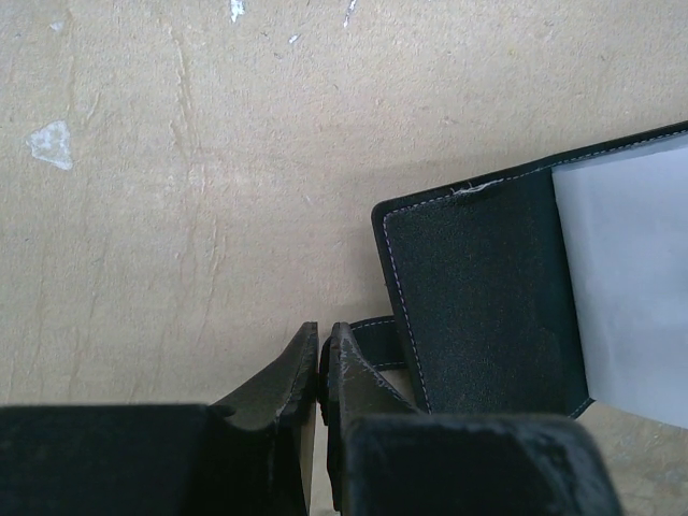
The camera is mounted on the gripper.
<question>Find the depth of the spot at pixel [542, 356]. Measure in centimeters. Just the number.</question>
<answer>15.4</answer>
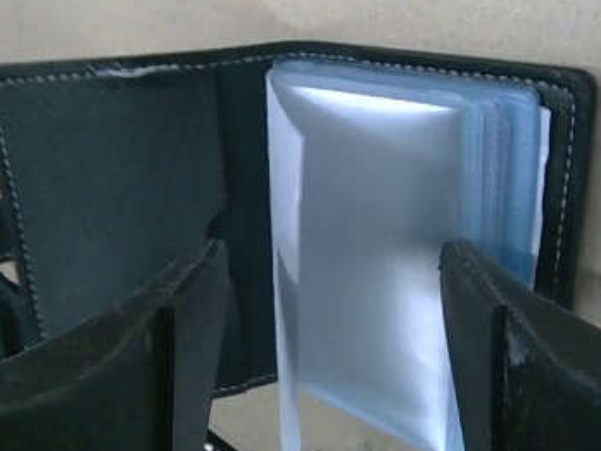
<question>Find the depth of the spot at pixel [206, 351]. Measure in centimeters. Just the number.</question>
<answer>12.8</answer>
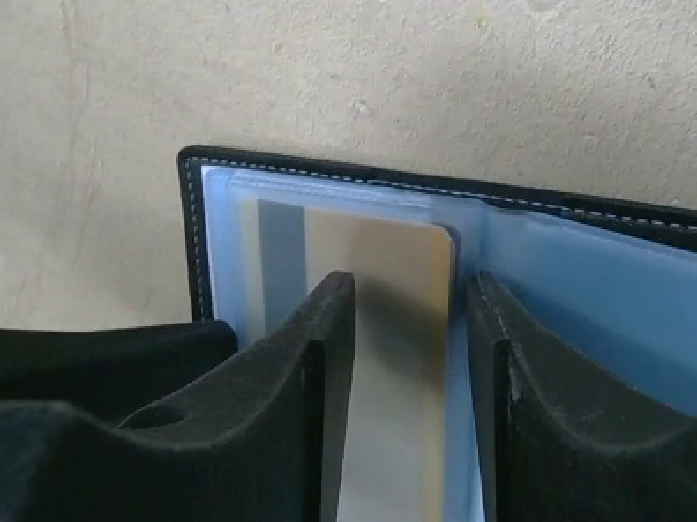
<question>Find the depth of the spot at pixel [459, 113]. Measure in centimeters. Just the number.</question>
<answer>14.3</answer>
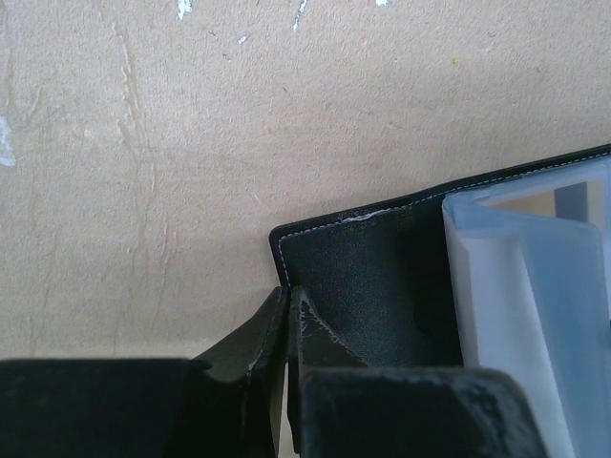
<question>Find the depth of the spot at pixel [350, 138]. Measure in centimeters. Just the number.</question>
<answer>14.7</answer>
